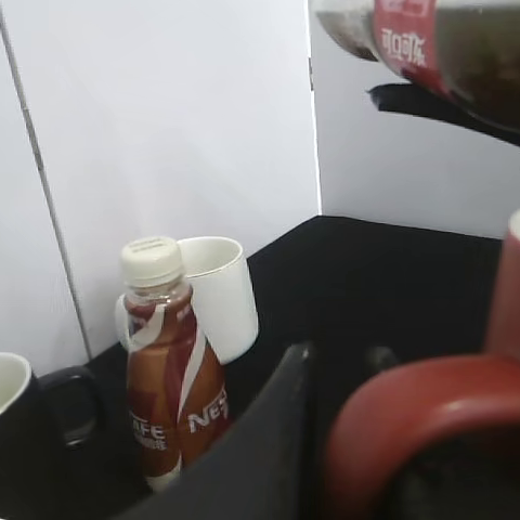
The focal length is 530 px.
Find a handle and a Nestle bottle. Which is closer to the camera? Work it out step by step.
Handle: pixel (81, 376), depth ≈ 34.6 cm
Nestle bottle: pixel (176, 379), depth ≈ 30.6 cm
Comparison: 30.6 < 34.6
Answer: Nestle bottle
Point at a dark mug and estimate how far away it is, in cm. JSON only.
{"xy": [26, 479], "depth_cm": 30.2}
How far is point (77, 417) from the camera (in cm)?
35.5
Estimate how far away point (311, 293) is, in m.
0.58
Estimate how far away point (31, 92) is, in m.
0.40
